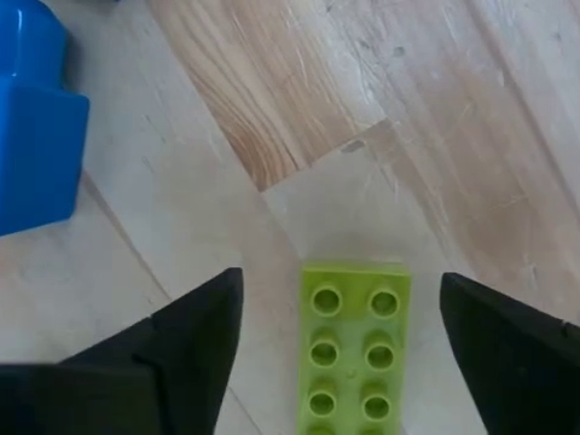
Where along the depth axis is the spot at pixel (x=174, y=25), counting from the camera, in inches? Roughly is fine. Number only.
5
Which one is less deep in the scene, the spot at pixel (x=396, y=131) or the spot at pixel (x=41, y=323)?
spot at pixel (x=396, y=131)
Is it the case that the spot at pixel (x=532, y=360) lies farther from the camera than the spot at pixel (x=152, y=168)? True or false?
False.
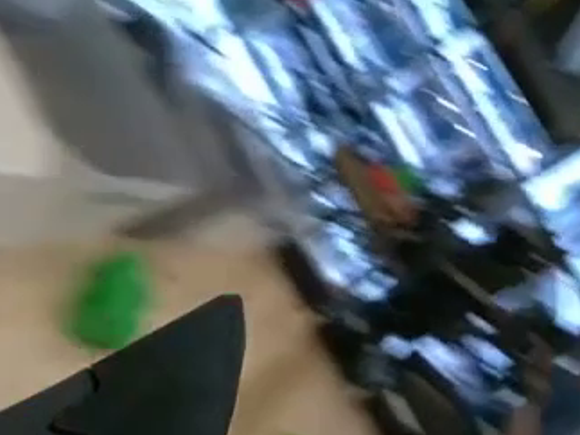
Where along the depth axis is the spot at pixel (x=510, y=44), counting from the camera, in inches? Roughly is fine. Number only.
173
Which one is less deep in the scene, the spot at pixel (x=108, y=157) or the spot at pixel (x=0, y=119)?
spot at pixel (x=0, y=119)
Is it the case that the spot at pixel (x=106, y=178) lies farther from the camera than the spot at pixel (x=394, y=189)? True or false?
False.
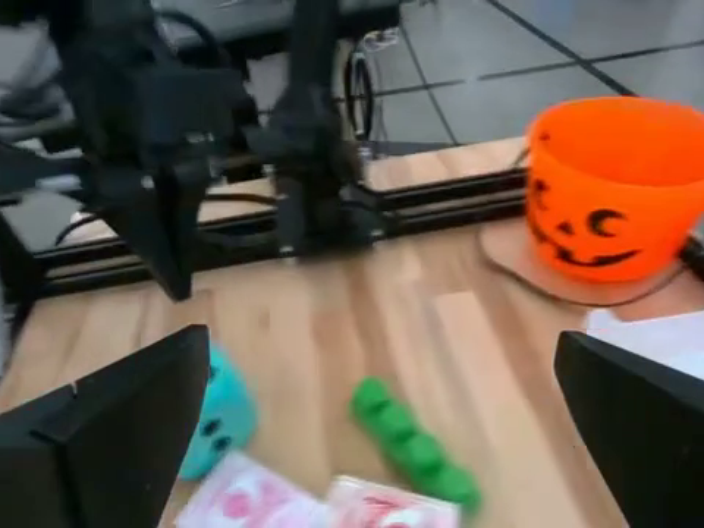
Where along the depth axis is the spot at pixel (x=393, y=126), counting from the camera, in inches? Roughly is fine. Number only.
102
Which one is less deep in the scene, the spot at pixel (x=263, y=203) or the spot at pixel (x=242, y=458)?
spot at pixel (x=242, y=458)
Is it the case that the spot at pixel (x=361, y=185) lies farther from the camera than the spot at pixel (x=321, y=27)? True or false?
True.
